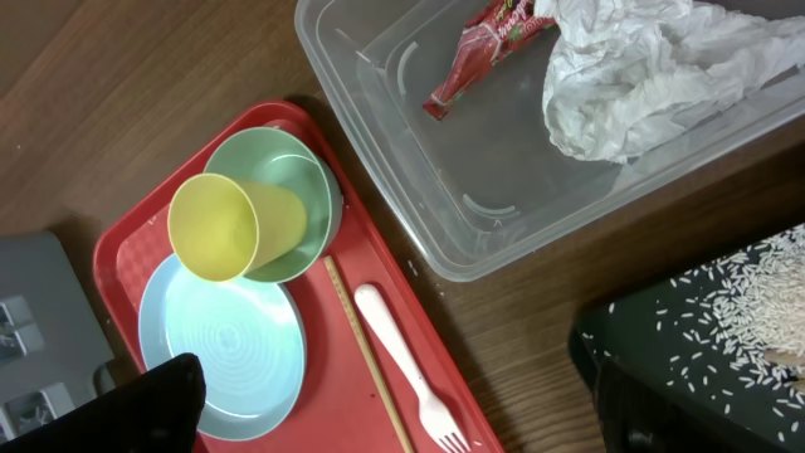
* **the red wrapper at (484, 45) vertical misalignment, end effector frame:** Up 0.067 metres.
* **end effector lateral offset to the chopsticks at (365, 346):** Left 0.029 metres.
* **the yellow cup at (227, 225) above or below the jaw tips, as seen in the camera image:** Above.
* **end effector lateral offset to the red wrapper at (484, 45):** Right 0.058 metres.
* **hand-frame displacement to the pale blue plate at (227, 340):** Left 0.166 metres, down 0.191 metres, forward 0.235 metres.
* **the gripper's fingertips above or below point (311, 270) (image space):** Below.
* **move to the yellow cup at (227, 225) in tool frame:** Left 0.137 metres, down 0.063 metres, forward 0.220 metres.
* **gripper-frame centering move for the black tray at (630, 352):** Right 0.162 metres, down 0.129 metres.
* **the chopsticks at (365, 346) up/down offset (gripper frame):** Down 0.163 metres.
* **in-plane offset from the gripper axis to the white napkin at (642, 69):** Right 0.150 metres, up 0.055 metres.
